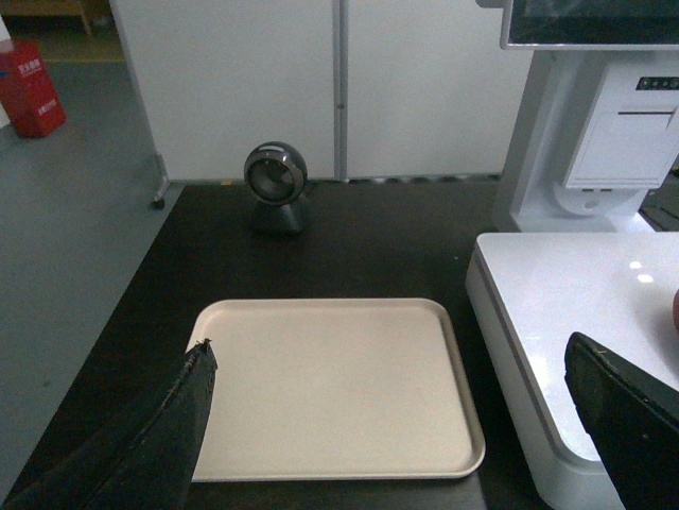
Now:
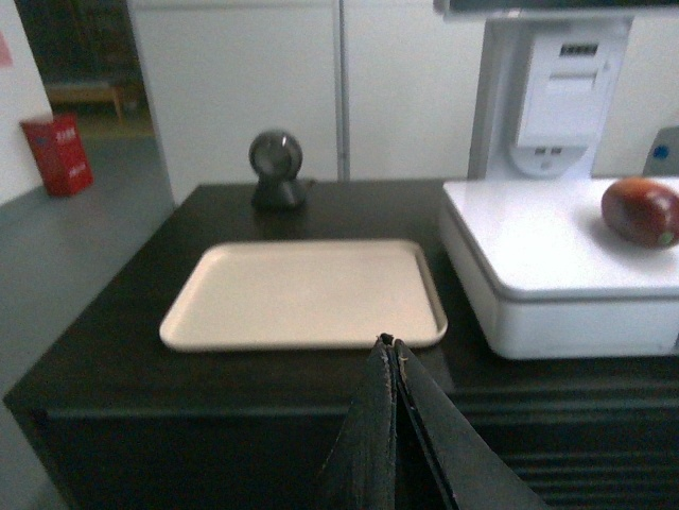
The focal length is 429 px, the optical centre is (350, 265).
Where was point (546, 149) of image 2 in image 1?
[596, 188]
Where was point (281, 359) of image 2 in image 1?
[296, 492]
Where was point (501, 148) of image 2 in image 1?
[542, 182]
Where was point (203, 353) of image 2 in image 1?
[205, 479]
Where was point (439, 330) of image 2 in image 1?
[476, 456]
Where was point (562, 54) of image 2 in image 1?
[637, 89]
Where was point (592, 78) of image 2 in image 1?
[668, 116]
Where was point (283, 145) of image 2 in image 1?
[284, 162]
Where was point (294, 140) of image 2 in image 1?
[296, 156]
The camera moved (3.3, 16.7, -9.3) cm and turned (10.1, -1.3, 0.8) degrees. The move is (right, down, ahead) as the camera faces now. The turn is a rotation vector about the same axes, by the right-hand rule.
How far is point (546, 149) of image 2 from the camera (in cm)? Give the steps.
In image 1: (596, 188)
Lens distortion: small
With the camera's turn undone = (596, 188) rotated by (-10.1, 1.3, -0.8) degrees = (604, 260)
Shift in y = 260 - 149 = 111 px
Pixels from centre = 260 - 265 = -5 px
Depth = (focal length * move down - pixels from centre * move ahead) / shift = (429 * 16.7 - (-5) * (-9.3)) / 111 = (7164.3 - 46.5) / 111 = 7117.8 / 111 = 64.1 cm
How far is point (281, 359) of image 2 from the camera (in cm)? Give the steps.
In image 1: (296, 492)
Lens distortion: small
With the camera's turn undone = (296, 492) rotated by (-10.1, 1.3, -0.8) degrees = (304, 600)
Shift in y = 600 - 359 = 241 px
Pixels from centre = 600 - 265 = 335 px
Depth = (focal length * move down - pixels from centre * move ahead) / shift = (429 * 16.7 - 335 * (-9.3)) / 241 = (7164.3 - (-3115.5)) / 241 = 10279.8 / 241 = 42.7 cm
